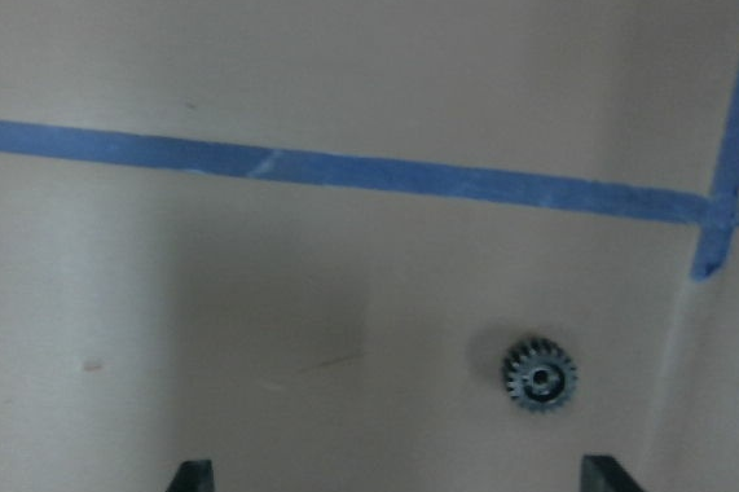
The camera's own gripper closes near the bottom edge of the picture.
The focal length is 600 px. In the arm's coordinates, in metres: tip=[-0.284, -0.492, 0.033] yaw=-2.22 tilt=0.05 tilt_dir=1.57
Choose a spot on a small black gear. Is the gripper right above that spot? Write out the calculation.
Small black gear: pixel (540, 372)
Where the gripper would land: (389, 410)
Offset right in the picture ≈ 0.048 m
Offset up in the picture ≈ 0.015 m
Picture right, in the arm's axes = (cos(yaw), sin(yaw)) = (cos(-2.22), sin(-2.22)) = (-0.605, -0.797)
Picture up, in the arm's axes = (-sin(yaw), cos(yaw)) = (0.797, -0.605)
Move = offset right × picture right + offset up × picture up = 0.048 × (-0.605, -0.797) + 0.015 × (0.797, -0.605) = (-0.017, -0.047) m
New position = tip + move = (-0.284, -0.492) + (-0.017, -0.047) = (-0.301, -0.539) m
Distance to move = √((-0.017)² + (-0.047)²) = 0.050 m
Lined up (within 0.02 m)? 0.050 ≥ 0.02, so no
